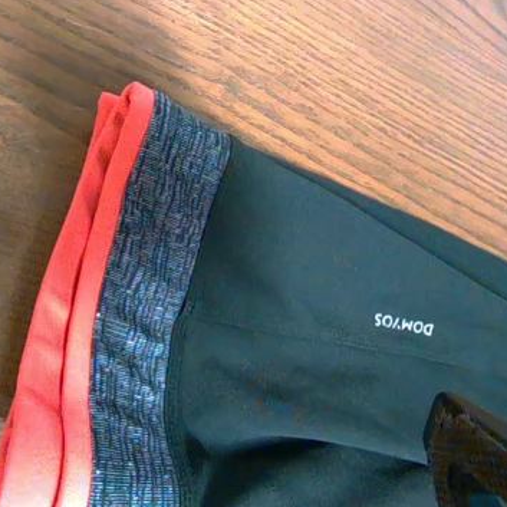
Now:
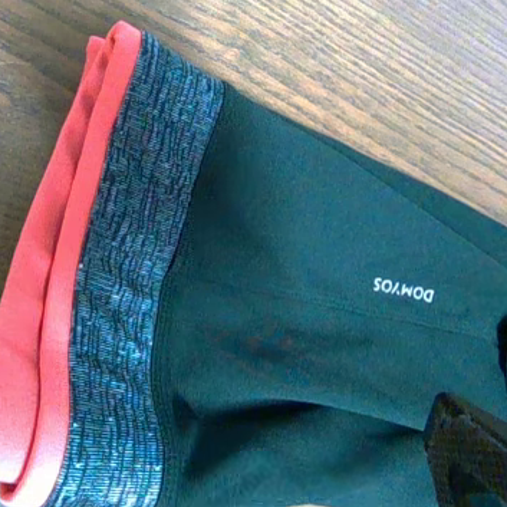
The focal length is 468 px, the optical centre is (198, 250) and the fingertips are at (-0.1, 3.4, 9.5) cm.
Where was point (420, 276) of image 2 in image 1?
[419, 310]
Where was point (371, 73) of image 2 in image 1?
[352, 104]
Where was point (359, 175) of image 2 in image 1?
[356, 216]
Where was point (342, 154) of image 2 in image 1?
[340, 196]
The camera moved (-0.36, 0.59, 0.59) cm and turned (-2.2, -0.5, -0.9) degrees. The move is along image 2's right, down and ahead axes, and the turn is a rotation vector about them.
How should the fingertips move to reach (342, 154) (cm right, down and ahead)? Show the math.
In image 1: (340, 196)
Lens distortion: too large to triangulate
Depth by eye ~ 24.0 cm
Right of the camera = (x - centre x) * depth / focal length = (342 - 198) * 24.0 / 468 = 7.4 cm
Down from the camera = (y - centre y) * depth / focal length = (154 - 250) * 24.0 / 468 = -4.9 cm
From the fingertips = (right, down, depth) - fingertips = (7.4, -4.9, 24.0) - (-0.1, 3.4, 9.5) = (7.5, -8.3, 14.5) cm
Between the fingers? no
